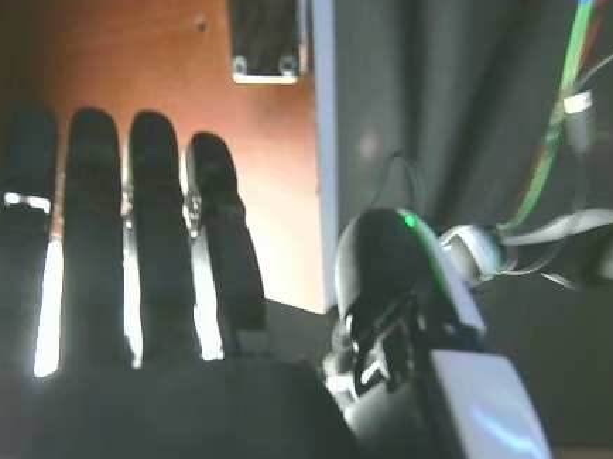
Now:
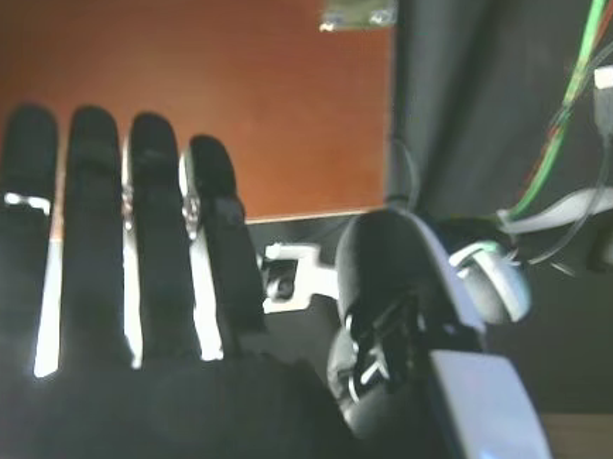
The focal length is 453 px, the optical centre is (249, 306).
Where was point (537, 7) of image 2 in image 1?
[536, 55]
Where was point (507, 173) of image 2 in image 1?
[515, 205]
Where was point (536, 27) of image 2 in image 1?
[535, 73]
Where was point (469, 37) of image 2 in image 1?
[474, 82]
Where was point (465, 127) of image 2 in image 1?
[473, 163]
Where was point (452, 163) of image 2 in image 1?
[462, 195]
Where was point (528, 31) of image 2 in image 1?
[529, 76]
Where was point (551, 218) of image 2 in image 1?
[546, 234]
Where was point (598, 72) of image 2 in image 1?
[572, 98]
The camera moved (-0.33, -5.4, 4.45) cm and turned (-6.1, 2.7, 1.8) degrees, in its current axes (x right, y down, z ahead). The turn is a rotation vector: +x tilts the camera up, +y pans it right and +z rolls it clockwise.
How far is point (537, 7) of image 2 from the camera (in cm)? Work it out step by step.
Match in image 1: (536, 55)
Lens distortion: too large to triangulate
Estimated depth ≈ 60.1 cm
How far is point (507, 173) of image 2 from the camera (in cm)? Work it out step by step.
Match in image 1: (515, 205)
Lens distortion: too large to triangulate
Estimated depth ≈ 73.6 cm
